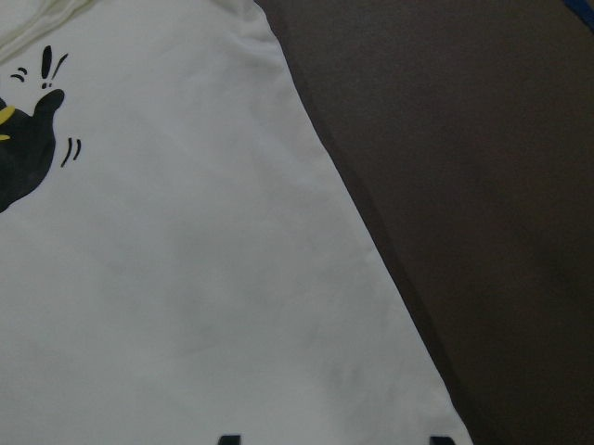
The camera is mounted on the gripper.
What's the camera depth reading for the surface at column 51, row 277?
27.1 cm.
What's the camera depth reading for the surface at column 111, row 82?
29.6 cm.
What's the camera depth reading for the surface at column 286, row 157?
25.0 cm.
